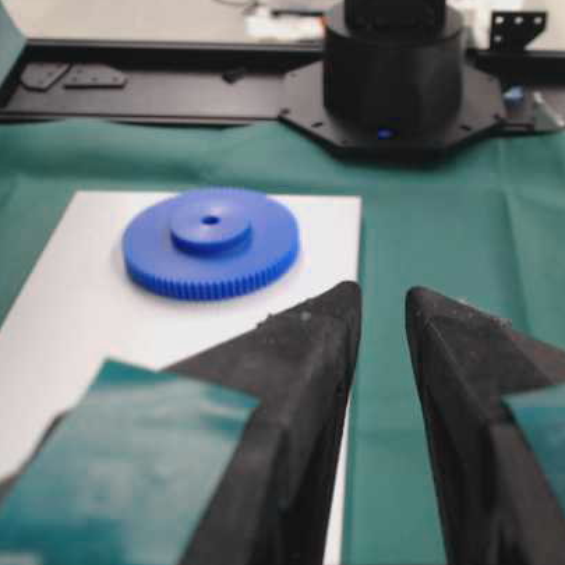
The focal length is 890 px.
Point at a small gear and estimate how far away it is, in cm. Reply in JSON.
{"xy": [212, 244], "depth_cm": 55.6}
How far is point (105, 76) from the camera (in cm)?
82.7
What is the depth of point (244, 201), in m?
0.609
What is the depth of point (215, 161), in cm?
68.7
